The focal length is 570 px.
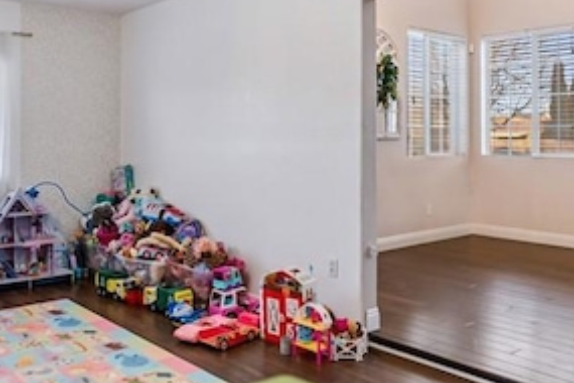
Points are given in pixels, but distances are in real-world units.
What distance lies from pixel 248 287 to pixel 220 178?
92cm

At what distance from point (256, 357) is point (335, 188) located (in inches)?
46.4

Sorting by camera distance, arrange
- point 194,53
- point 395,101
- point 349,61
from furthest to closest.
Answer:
point 395,101
point 194,53
point 349,61

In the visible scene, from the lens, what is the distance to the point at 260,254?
4496mm

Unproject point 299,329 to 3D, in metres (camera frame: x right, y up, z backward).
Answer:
(0.06, -0.83, -3.66)

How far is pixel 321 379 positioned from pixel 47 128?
12.3 ft

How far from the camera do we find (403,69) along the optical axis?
655cm

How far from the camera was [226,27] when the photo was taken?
466 cm

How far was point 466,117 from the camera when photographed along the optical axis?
735 cm

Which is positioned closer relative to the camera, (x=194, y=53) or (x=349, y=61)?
(x=349, y=61)

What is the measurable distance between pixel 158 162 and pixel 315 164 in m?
2.11

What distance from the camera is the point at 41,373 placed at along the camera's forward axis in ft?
10.6

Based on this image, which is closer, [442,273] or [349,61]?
[349,61]

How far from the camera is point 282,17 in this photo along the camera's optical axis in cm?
417

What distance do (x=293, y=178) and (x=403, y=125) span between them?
2.83 meters

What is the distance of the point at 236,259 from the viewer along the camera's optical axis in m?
4.68

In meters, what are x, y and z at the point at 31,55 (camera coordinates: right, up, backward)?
(-2.49, 1.33, -5.28)

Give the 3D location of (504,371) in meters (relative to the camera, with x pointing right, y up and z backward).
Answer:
(1.15, -0.95, -3.30)

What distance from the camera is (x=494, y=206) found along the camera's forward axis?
7.33 m

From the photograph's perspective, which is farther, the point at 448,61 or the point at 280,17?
the point at 448,61

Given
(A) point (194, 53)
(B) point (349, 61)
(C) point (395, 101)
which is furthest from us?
(C) point (395, 101)

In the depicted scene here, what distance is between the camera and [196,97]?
5.03 m

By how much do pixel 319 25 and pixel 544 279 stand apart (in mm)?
3088
